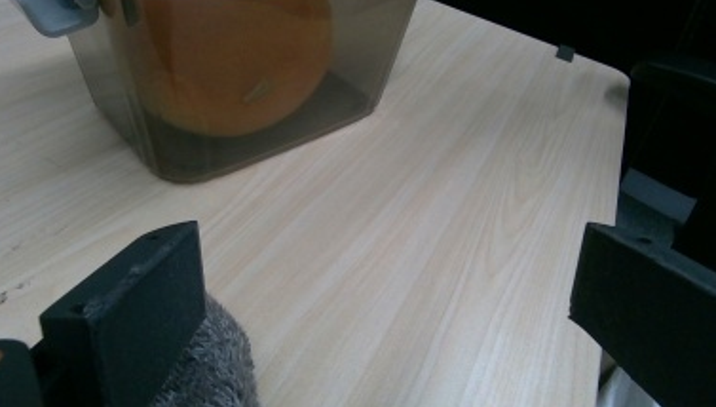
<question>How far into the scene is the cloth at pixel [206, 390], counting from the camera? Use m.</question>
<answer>0.14 metres, roughly.</answer>
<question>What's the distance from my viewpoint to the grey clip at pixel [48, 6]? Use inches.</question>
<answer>Approximately 7 inches.</answer>
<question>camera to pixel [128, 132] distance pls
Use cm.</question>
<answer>It's roughly 25 centimetres from the lens.</answer>
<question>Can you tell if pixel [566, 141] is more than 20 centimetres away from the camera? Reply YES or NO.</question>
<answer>YES</answer>
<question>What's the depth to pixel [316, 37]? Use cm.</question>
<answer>Maybe 24 centimetres.</answer>
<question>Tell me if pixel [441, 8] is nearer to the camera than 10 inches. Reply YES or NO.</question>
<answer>NO</answer>
